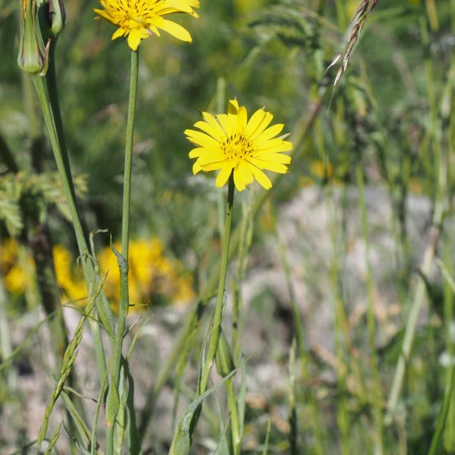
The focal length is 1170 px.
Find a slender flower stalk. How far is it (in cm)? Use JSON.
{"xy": [220, 293], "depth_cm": 44.5}
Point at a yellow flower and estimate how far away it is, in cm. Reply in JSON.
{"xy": [141, 3], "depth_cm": 44.0}
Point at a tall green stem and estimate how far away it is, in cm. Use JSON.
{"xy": [123, 278], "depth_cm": 44.6}
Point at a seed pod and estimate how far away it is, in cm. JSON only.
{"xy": [30, 33], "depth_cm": 43.0}
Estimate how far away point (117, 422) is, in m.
0.471
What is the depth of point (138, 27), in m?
0.430
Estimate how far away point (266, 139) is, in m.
0.446
